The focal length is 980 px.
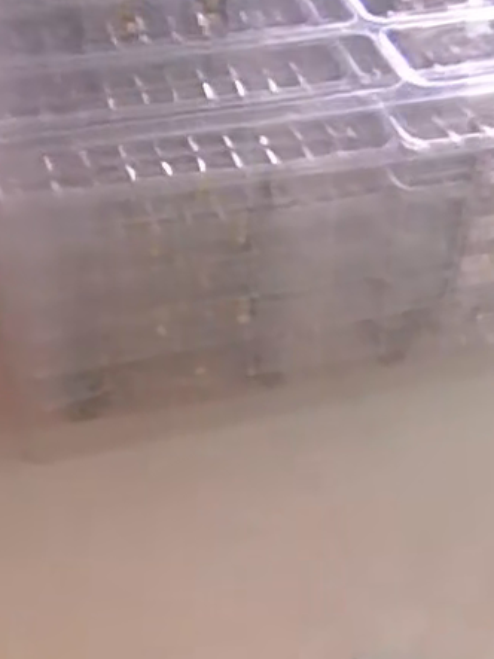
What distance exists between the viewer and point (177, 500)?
43.7 cm

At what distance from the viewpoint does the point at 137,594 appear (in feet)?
1.323

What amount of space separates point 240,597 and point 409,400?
0.136m

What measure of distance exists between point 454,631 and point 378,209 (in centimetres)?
17.5

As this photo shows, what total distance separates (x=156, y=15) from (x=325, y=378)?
19.1cm

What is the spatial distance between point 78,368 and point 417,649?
0.190 meters

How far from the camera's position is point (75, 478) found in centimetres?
44.0

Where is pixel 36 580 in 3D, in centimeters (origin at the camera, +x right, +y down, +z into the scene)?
(-8.7, 10.4, 40.4)

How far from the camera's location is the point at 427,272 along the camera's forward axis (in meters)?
0.455

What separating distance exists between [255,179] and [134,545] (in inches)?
6.43

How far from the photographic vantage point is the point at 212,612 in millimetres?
398

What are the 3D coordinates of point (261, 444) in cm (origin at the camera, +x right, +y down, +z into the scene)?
(0.7, 5.4, 45.9)

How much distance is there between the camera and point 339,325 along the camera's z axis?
45.2 centimetres

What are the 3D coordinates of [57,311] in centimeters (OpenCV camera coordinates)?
(-8.0, -0.7, 41.9)

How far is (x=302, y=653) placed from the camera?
38.5 centimetres

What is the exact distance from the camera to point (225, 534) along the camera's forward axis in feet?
1.391

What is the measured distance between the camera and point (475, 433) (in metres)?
0.461

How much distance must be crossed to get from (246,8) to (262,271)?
5.74 inches
